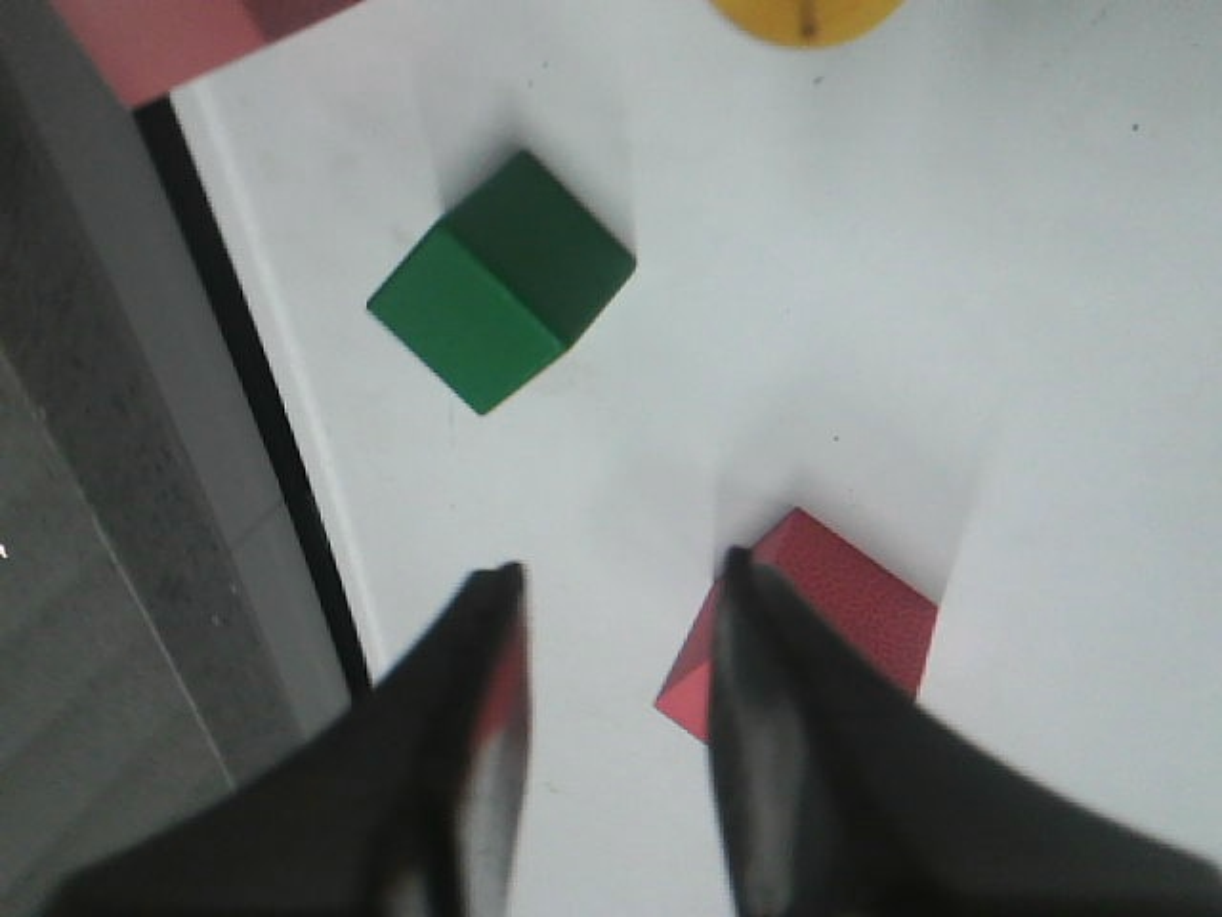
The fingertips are 166mm off the work surface.
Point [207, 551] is 60mm above the work surface.
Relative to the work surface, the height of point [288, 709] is 51mm.
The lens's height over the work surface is 227mm.
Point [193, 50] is 60mm above the work surface.
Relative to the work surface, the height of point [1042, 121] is 0mm.
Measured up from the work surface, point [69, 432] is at 90mm.
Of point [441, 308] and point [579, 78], point [441, 308] is higher.
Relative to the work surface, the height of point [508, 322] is 50mm.
